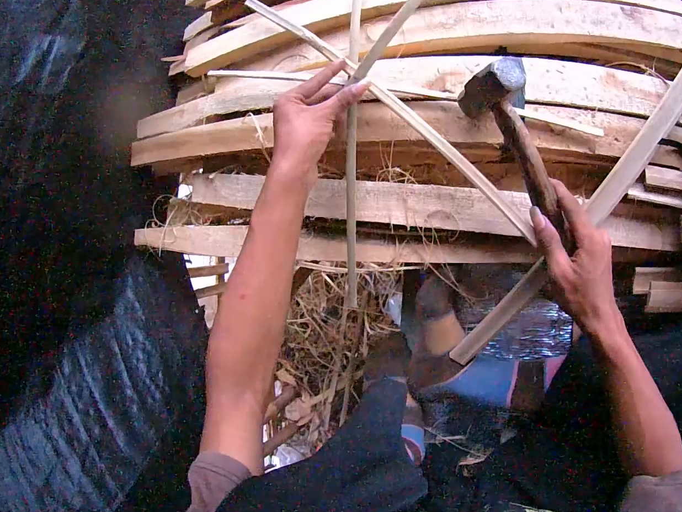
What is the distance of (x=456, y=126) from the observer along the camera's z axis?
32.9 cm

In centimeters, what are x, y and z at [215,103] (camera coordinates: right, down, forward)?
(-20.1, -23.2, 46.2)

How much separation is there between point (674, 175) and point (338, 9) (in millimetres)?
451

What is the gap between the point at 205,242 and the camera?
1.720 feet

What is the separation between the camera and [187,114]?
0.493 metres

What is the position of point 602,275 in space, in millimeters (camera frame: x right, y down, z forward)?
(232, 17, 237)

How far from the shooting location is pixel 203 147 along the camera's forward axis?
0.475 m

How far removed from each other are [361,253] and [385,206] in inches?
3.01

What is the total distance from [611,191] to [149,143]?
71.1 centimetres

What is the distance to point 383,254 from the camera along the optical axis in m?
0.426

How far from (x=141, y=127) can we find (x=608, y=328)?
0.775m

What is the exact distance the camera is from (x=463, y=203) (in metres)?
0.357

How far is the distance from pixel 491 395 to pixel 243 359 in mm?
346

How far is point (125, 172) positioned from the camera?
584 millimetres

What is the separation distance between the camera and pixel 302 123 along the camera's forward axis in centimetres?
31.1

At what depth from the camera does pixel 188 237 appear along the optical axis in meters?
0.537

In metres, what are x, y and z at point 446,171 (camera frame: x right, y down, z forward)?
(0.126, -0.103, 0.387)

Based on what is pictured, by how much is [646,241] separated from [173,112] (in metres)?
0.724
